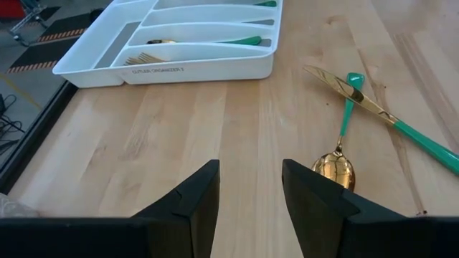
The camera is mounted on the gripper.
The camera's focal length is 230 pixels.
If the knife at (341, 85) started tipping sideways toward the green handle at (435, 150), which side of the knife at (341, 85), left or right as the camera sees it, would need a brace? Answer: Right
Which edge of the image, left or right, should be trimmed inward to remove the spoon at (332, 165) while keeping the green handle at (435, 150)? Answer: Left
Suppose two copies of the spoon at (332, 165) slid sideways at the same speed in opposite directions. Which way, left or right, is the one that exits the photo first going? Answer: Right
If this image loads line by line from the top down, which of the knife at (341, 85) or the spoon at (332, 165) appears on screen first? Answer: The knife
